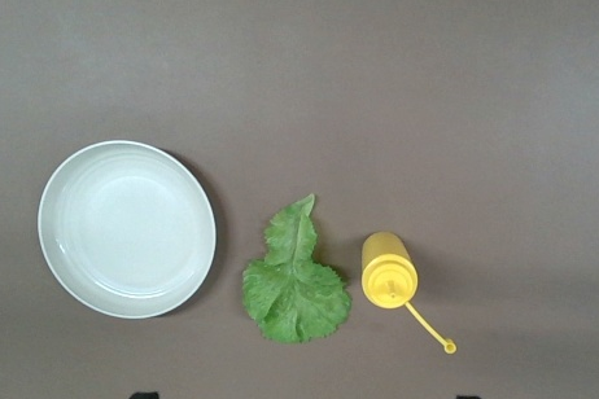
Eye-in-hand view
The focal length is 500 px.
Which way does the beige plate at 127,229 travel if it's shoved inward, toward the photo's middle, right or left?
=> right
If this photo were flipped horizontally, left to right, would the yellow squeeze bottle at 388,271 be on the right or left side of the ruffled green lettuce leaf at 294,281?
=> left
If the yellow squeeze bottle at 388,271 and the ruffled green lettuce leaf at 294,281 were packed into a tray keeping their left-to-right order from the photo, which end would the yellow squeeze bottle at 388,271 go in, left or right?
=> right
